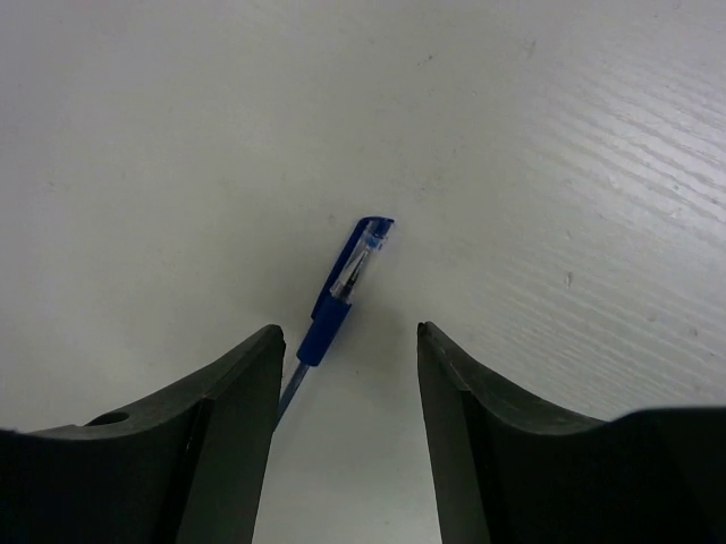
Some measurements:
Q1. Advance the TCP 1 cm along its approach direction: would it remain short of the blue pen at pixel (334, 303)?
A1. Yes

